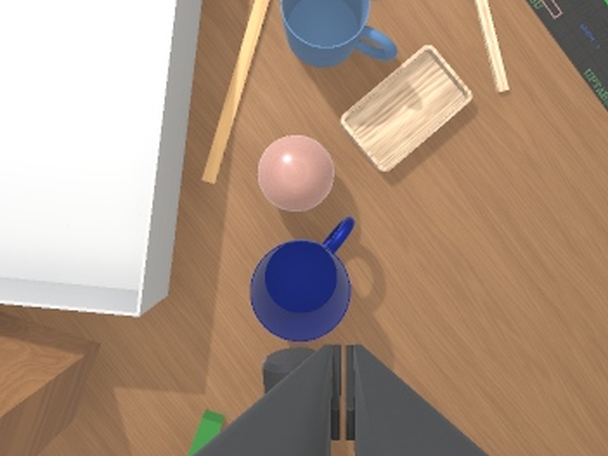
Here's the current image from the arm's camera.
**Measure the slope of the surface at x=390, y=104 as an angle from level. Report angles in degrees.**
0

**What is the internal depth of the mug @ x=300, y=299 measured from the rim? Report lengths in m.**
0.066

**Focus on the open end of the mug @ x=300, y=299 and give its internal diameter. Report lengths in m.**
0.078

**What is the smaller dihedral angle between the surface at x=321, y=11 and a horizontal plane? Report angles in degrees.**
0

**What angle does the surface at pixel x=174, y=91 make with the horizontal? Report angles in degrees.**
89

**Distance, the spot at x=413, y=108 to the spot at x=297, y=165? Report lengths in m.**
0.139

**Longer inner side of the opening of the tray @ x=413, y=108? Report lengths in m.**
0.106

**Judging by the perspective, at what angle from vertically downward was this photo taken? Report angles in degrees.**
4

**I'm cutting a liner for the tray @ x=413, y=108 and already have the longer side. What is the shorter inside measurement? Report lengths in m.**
0.060

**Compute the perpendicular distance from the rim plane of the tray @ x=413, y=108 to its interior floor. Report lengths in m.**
0.010

